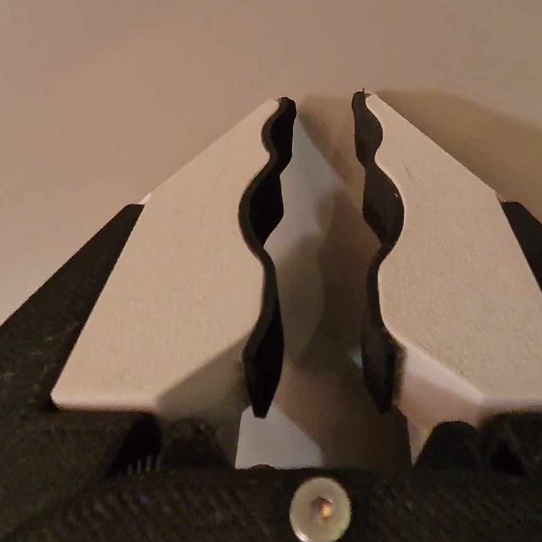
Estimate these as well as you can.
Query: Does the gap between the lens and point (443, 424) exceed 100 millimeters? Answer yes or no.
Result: No
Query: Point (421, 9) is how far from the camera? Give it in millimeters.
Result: 138 millimeters
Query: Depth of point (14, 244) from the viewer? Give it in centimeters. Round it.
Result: 18 centimeters
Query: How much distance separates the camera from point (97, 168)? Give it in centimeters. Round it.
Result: 17 centimeters
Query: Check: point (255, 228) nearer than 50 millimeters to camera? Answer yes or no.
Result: No
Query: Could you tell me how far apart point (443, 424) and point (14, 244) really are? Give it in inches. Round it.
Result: 6 inches
